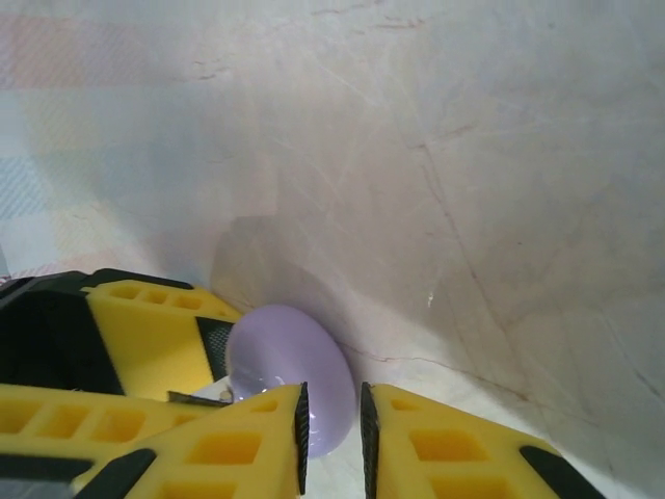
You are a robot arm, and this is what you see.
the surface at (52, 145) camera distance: 0.26m.
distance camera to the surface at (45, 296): 0.14m.
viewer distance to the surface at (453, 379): 0.10m.
